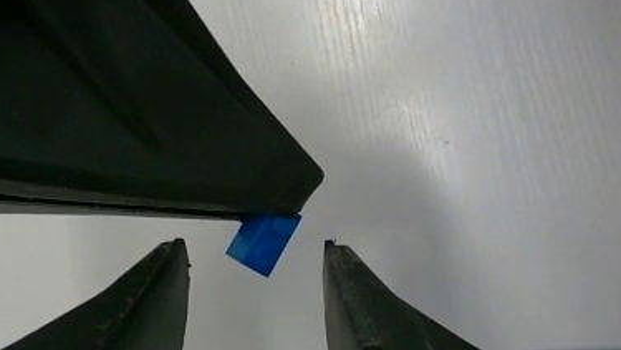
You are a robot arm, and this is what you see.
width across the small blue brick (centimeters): 1
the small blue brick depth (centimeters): 14
